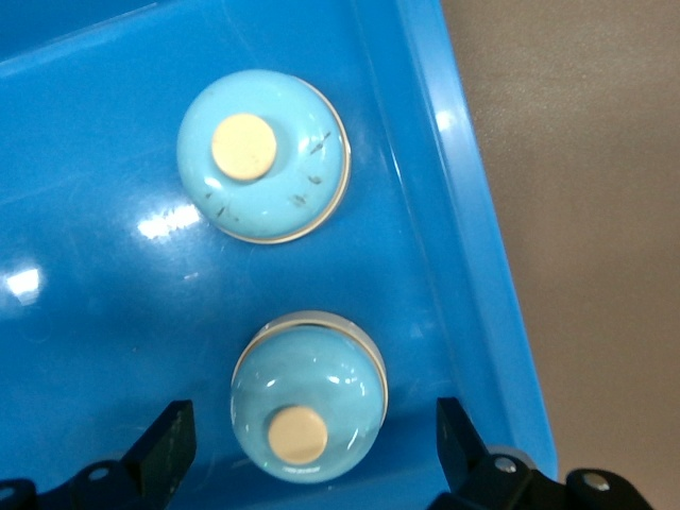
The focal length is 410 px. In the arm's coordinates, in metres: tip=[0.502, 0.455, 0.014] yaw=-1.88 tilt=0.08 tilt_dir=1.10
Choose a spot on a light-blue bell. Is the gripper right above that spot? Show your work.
Light-blue bell: pixel (308, 398)
Spot straight below the gripper: (315, 406)
Error right in the image ≈ 0.002 m
Error up in the image ≈ 0.013 m
Image right, in the arm's axes = (cos(yaw), sin(yaw)) = (cos(-1.88), sin(-1.88)) = (-0.304, -0.953)
Image up, in the arm's axes = (-sin(yaw), cos(yaw)) = (0.953, -0.304)
Move = error right · image right + error up · image up = 0.002 · (-0.304, -0.953) + 0.013 · (0.953, -0.304) = (0.012, -0.006) m
New position = tip + move = (0.502, 0.455) + (0.012, -0.006) = (0.514, 0.449) m
Length of the move = √(0.012² + (-0.006)²) = 0.013 m
Lined up (within 0.02 m)? 0.013 < 0.02, so yes
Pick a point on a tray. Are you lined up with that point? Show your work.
Tray: pixel (107, 319)
Spot straight below the gripper: (315, 406)
Error right in the image ≈ -0.093 m
Error up in the image ≈ 0.031 m
Image right, in the arm's axes = (cos(yaw), sin(yaw)) = (cos(-1.88), sin(-1.88)) = (-0.304, -0.953)
Image up, in the arm's axes = (-sin(yaw), cos(yaw)) = (0.953, -0.304)
Move = error right · image right + error up · image up = -0.093 · (-0.304, -0.953) + 0.031 · (0.953, -0.304) = (0.058, 0.079) m
New position = tip + move = (0.502, 0.455) + (0.058, 0.079) = (0.560, 0.534) m
Length of the move = √(0.058² + 0.079²) = 0.098 m
Lined up (within 0.02 m)? 0.098 ≥ 0.02, so no
